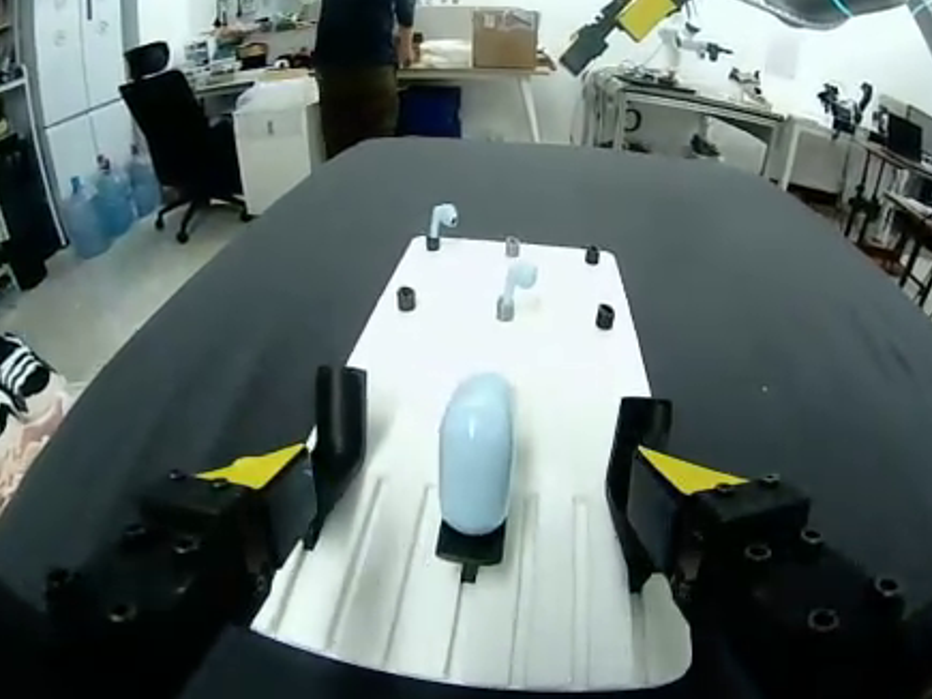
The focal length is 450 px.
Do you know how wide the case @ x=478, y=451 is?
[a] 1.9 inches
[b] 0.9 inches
[b]
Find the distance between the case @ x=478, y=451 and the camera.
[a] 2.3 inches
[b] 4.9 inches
[b]
